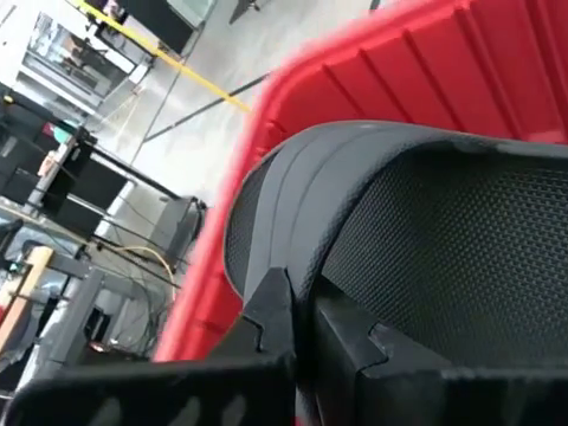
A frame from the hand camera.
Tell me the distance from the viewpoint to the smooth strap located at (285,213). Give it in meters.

0.114 m

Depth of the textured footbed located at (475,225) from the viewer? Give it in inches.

5.5 in

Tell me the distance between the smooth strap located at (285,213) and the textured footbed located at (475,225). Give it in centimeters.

7.2 cm

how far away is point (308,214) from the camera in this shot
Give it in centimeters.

10.1 cm

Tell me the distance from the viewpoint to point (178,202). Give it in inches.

109.9 in

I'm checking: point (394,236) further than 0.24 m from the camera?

no

